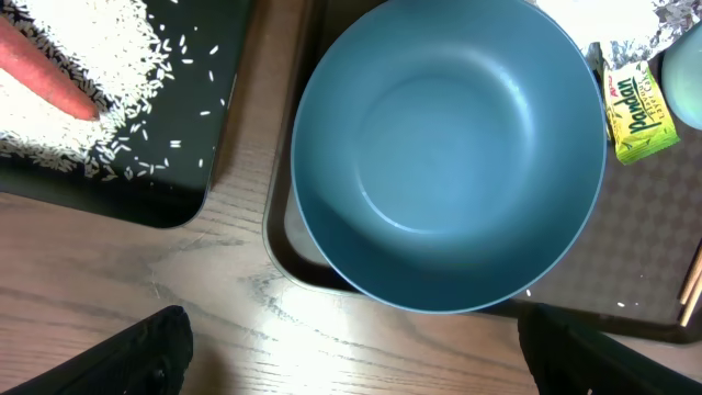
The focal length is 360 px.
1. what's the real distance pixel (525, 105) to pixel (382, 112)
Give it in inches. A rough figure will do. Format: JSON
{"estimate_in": 4}
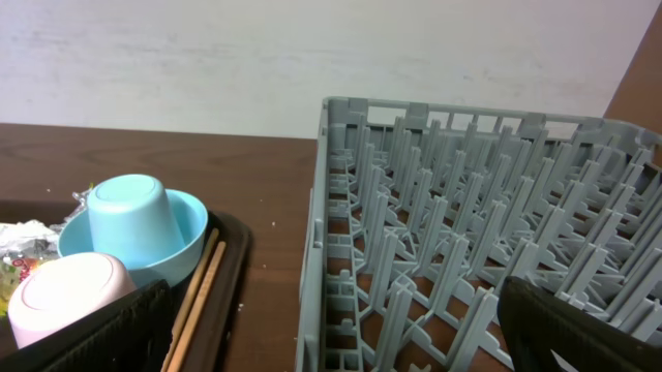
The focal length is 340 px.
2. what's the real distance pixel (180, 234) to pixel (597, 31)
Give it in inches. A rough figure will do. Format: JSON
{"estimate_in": 27}
